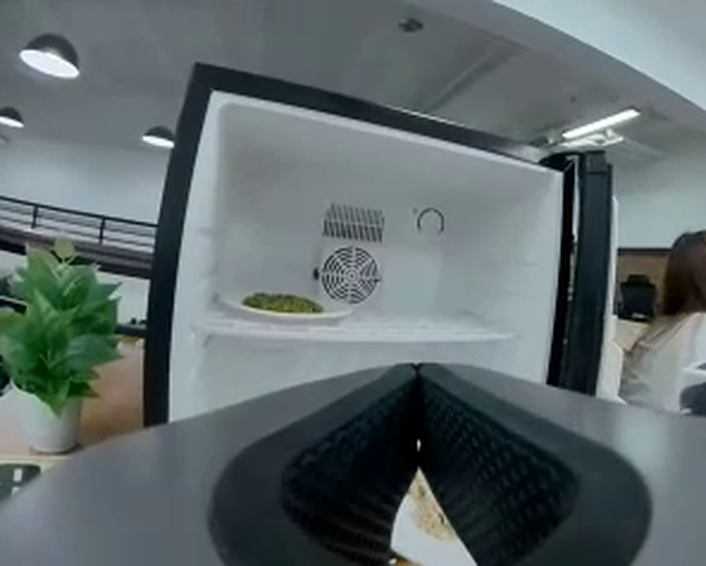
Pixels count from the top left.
the surface at (237, 37) camera distance: 9 ft.
distance camera to the surface at (482, 82): 10 ft.
depth of the surface at (184, 25): 8 ft.
the surface at (537, 32) camera range: 4 ft.
depth to the surface at (451, 53): 9 ft.
